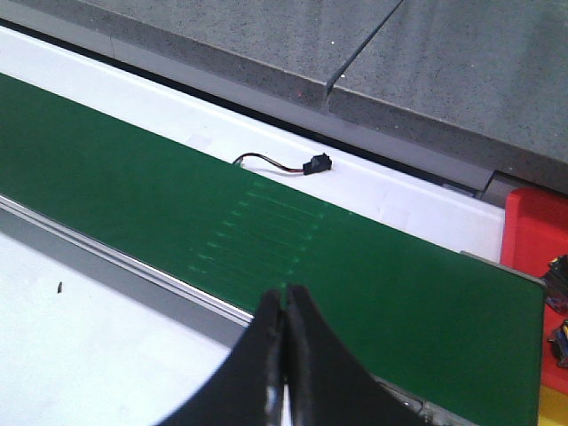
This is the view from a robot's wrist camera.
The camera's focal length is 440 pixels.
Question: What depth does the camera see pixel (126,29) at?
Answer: Pixel (126,29) sits about 63.9 centimetres away.

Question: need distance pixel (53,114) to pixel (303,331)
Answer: approx 50.1 centimetres

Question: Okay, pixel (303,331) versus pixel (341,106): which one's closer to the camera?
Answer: It's pixel (303,331).

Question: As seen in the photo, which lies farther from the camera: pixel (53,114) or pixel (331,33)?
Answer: Pixel (331,33) sits farther back.

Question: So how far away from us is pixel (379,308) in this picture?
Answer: Looks like 35.9 centimetres.

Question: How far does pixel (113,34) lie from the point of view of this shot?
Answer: I'd estimate 65.8 centimetres.

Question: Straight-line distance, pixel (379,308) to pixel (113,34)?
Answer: My estimate is 55.9 centimetres.

